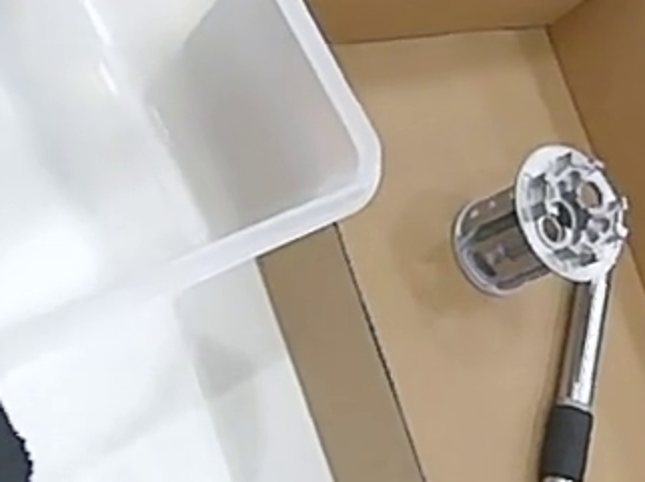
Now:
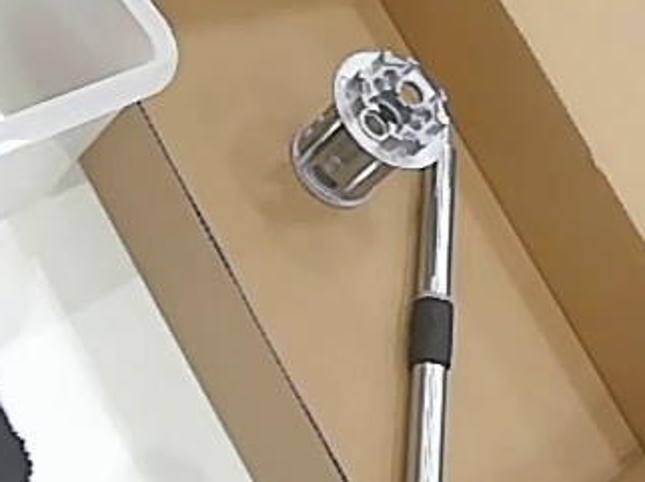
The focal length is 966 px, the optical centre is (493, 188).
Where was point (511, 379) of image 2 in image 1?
out of view
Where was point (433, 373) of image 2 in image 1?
out of view
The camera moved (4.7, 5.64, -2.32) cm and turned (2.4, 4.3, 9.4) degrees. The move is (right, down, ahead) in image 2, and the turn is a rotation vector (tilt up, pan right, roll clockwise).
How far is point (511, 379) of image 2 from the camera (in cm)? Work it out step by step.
Match in image 1: out of view, so can't triangulate
Estimated depth ≈ 44.7 cm
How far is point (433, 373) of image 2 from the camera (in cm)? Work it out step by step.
Match in image 1: out of view, so can't triangulate
Estimated depth ≈ 41.2 cm
